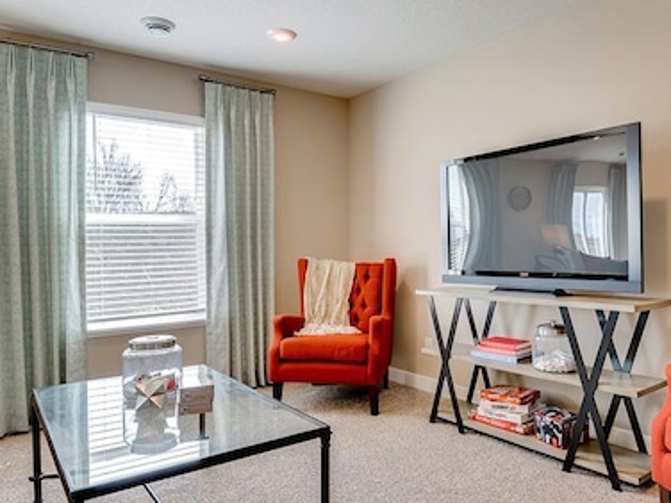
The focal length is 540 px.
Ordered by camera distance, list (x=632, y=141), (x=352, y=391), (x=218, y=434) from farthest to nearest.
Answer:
(x=352, y=391)
(x=632, y=141)
(x=218, y=434)

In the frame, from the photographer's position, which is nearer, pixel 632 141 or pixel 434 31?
pixel 632 141

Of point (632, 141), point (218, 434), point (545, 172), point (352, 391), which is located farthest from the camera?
point (352, 391)

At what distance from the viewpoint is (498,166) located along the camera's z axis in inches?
118

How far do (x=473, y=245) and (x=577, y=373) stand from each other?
3.24ft

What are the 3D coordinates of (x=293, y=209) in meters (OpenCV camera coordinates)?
(-0.33, -0.35, 4.50)

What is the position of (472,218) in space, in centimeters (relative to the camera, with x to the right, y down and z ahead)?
(85, -20, 320)

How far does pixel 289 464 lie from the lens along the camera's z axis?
8.74 ft

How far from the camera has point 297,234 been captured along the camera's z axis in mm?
4524

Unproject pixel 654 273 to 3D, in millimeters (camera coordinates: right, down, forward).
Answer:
(1593, 111, 2501)

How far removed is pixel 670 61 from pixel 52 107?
3.54 metres

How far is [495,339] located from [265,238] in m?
2.04

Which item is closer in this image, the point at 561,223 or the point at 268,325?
the point at 561,223

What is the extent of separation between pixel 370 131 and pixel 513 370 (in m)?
2.50

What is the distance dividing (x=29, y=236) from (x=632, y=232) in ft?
11.2

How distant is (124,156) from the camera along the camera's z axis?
3918mm

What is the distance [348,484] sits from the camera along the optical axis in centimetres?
242

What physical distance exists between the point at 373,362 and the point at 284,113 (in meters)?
2.22

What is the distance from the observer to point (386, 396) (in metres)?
3.85

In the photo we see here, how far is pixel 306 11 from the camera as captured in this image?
3.07 metres

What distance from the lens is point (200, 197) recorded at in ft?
13.6

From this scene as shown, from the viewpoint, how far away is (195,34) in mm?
3477

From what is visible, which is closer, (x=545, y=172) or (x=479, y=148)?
(x=545, y=172)
